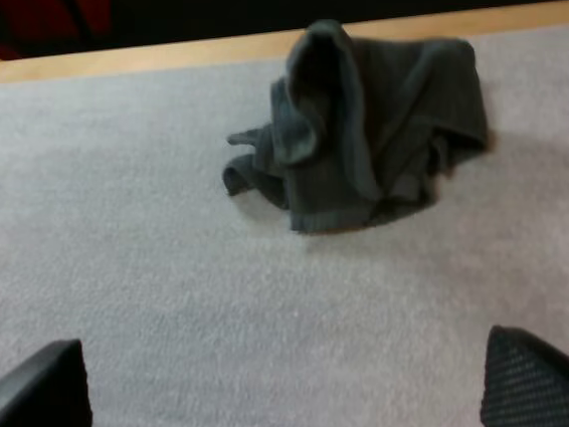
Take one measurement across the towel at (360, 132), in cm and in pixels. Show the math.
True size: about 18.5 cm
Opposite edges: (271, 119), (480, 150)
Size in pixels = sqrt((480 - 271)^2 + (150 - 119)^2) = 211 px
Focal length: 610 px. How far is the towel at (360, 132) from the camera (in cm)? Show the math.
Distance from the camera = focal length * true size / size in pixels = 610 * 18.5 / 211 = 53.5 cm
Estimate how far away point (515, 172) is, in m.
0.52
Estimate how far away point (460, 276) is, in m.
0.47
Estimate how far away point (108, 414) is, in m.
0.48
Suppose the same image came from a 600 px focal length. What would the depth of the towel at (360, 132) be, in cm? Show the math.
Distance from the camera = focal length * true size / size in pixels = 600 * 18.5 / 211 = 52.6 cm
